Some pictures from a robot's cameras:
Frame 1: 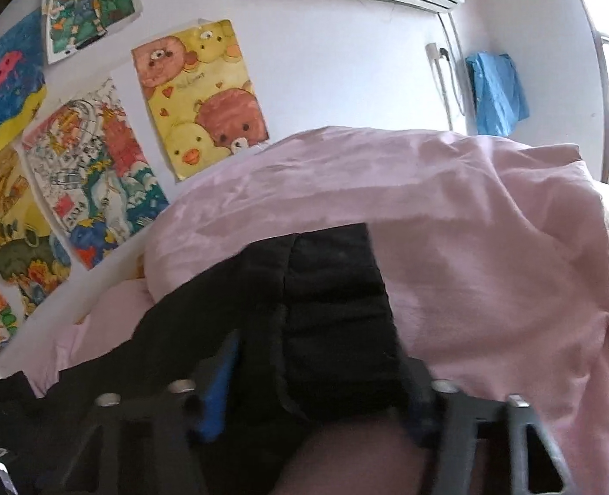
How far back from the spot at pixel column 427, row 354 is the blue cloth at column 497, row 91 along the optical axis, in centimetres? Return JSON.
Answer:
{"estimate_cm": 98.7}
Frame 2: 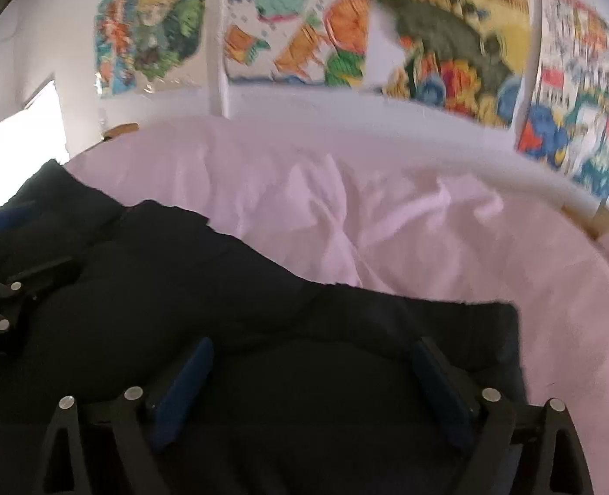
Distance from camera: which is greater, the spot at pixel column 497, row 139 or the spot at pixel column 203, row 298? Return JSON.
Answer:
{"estimate": "spot at pixel column 497, row 139"}
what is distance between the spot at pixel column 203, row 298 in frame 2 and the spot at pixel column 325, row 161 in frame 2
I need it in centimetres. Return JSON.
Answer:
{"estimate_cm": 24.9}
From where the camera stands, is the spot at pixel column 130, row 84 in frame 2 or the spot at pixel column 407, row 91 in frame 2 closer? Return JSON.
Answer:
{"estimate": "spot at pixel column 407, row 91 in frame 2"}
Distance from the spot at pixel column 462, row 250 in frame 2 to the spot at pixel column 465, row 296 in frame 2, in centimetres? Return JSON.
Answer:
{"estimate_cm": 5.9}
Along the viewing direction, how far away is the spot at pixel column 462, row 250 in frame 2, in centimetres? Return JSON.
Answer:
{"estimate_cm": 24.4}
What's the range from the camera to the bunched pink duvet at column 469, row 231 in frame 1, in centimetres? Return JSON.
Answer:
{"estimate_cm": 15.1}
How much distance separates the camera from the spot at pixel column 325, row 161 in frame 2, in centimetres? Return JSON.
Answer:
{"estimate_cm": 32.5}
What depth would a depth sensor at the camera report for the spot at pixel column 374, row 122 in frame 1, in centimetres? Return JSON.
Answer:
{"estimate_cm": 83.3}
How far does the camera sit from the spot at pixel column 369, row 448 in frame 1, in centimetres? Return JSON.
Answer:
{"estimate_cm": 8.0}
